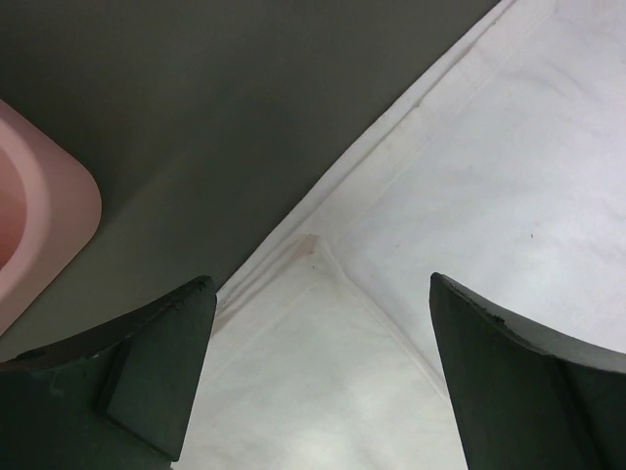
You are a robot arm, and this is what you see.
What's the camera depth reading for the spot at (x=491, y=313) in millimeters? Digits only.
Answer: 100
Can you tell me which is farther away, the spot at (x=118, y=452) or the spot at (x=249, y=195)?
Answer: spot at (x=249, y=195)
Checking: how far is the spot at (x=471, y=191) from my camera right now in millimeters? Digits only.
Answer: 219
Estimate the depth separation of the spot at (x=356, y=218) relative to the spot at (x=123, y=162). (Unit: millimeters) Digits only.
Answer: 28
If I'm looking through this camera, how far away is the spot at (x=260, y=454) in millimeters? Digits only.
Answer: 197
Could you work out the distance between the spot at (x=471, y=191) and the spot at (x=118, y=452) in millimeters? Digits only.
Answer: 203
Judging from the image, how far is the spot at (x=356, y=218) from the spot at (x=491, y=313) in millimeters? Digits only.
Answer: 111
